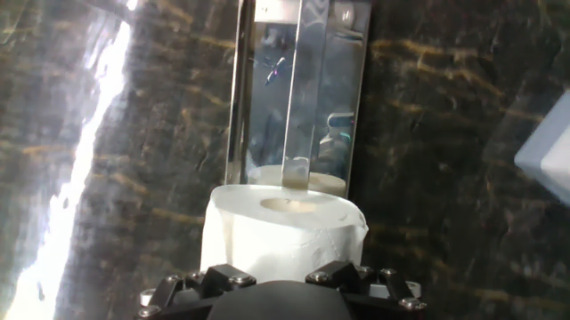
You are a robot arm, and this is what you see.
### How far is the spot at [248, 135] from me, looking through this camera?
About 329 mm from the camera.

### From the camera, how far is the spot at [442, 31]?
Around 320 mm.

### Estimate depth: the spot at [109, 245].
Looks like 344 mm.

### The spot at [538, 126] is how far from the camera?
322 mm or so.

### distance camera the spot at [487, 61]
It's 320 mm away.

